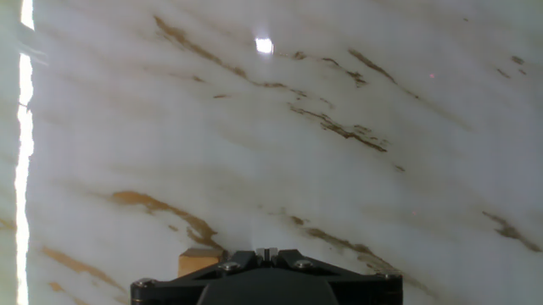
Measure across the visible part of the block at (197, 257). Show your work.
Physical size ≈ 3.7 cm
Opposite edges: (178, 265), (219, 249)
Size in the image = √((219 - 178)² + (265 - 249)²) = 44 px
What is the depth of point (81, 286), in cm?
31.9
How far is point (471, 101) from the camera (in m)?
0.324
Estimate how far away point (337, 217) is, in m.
0.319
